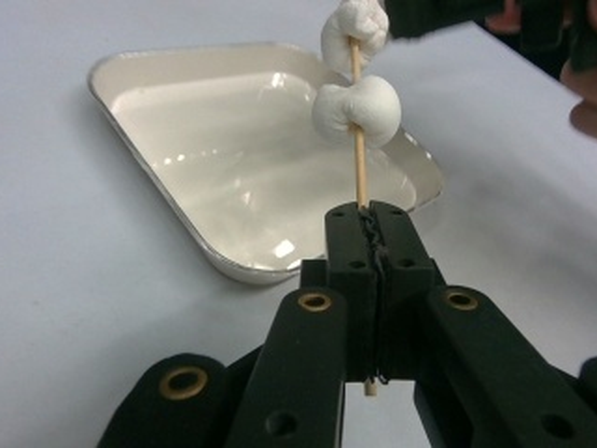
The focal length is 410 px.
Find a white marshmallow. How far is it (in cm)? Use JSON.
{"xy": [364, 105], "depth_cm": 12.6}
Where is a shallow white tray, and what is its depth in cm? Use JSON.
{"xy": [208, 107], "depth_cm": 22.7}
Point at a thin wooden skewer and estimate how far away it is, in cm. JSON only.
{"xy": [353, 42], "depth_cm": 12.0}
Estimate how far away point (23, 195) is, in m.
0.158
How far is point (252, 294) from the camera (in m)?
0.164
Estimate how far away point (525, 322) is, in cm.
20.6
